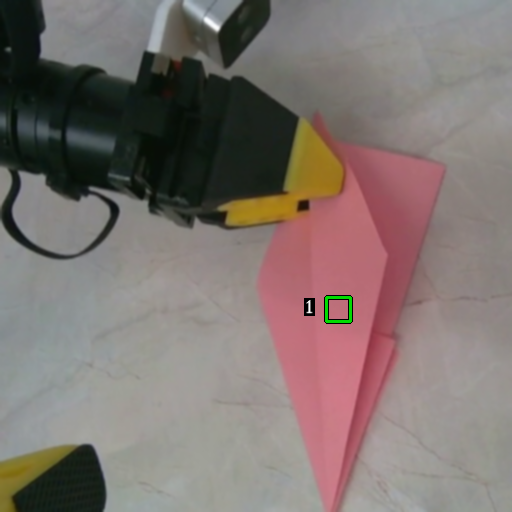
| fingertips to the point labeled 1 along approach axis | 144 mm |
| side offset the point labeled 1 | Right 4 mm |
